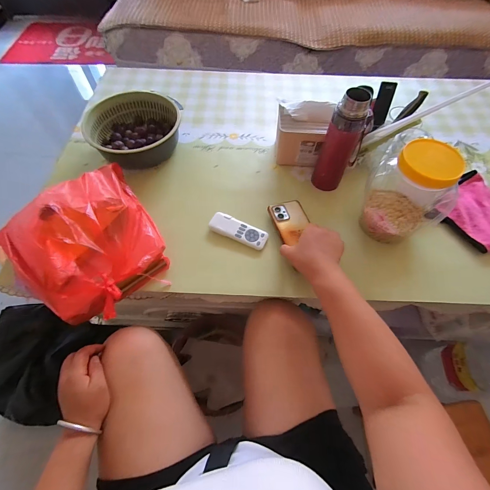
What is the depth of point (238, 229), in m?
0.57
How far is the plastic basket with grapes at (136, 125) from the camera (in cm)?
70.9
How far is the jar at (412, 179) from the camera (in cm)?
51.7
